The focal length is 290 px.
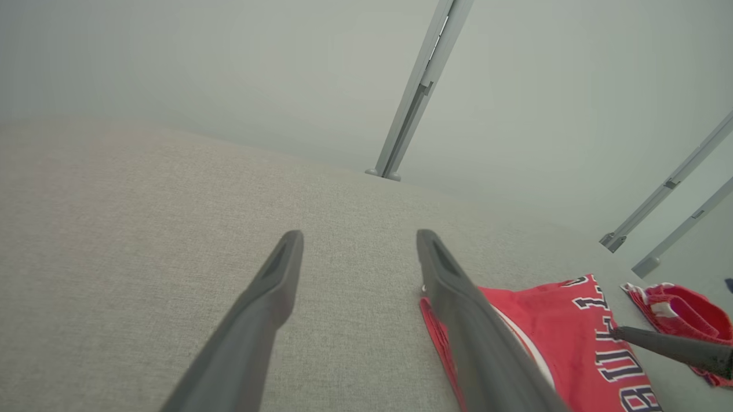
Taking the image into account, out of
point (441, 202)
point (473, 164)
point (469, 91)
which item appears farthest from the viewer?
point (473, 164)

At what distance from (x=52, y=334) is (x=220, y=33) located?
584 millimetres

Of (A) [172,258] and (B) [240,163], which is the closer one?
(A) [172,258]

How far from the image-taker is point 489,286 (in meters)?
0.326

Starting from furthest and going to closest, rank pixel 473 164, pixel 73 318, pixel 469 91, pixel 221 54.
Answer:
pixel 473 164
pixel 469 91
pixel 221 54
pixel 73 318

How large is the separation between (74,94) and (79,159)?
46.7 cm

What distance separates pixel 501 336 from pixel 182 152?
16.21 inches

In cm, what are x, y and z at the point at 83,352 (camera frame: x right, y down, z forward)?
(-16.7, 8.7, 16.0)

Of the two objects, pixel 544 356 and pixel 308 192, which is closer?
pixel 544 356

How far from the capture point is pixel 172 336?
7.23 inches

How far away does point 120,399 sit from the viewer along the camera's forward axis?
151mm

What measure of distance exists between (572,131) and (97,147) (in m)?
1.024

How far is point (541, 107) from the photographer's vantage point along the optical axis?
744 mm

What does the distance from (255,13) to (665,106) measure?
1103 millimetres

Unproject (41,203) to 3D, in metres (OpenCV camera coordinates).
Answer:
(-0.280, -0.002, 0.229)

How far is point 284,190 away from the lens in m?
0.351

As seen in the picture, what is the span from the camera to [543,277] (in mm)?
382

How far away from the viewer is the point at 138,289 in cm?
19.9

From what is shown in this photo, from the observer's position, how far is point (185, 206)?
0.278 m

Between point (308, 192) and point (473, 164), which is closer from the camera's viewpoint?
point (308, 192)

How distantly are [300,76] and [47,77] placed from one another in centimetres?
52.6

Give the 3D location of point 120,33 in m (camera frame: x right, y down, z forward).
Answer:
(-0.483, -0.337, 0.521)

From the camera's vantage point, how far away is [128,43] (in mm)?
533
